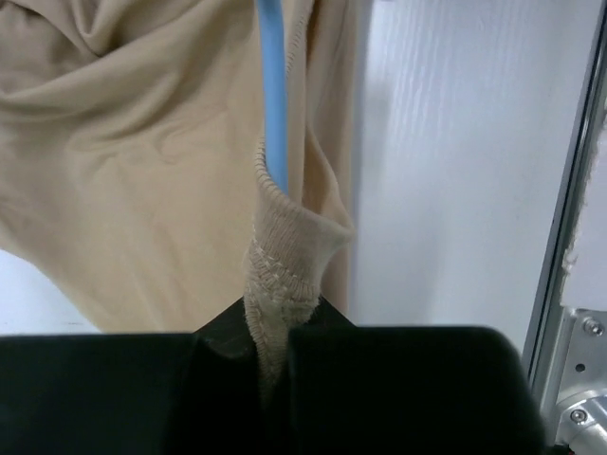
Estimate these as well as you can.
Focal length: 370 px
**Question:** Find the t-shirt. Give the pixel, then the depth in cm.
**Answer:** (143, 161), 26 cm

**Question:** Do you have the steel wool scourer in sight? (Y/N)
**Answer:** N

